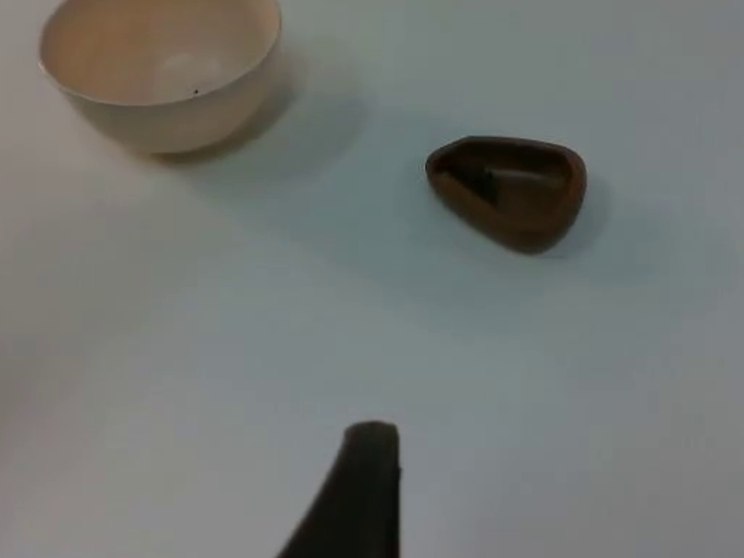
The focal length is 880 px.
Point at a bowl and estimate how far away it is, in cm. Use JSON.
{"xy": [159, 51], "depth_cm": 61.2}
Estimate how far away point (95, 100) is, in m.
0.506
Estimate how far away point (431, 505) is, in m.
0.403
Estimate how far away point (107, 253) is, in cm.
51.1
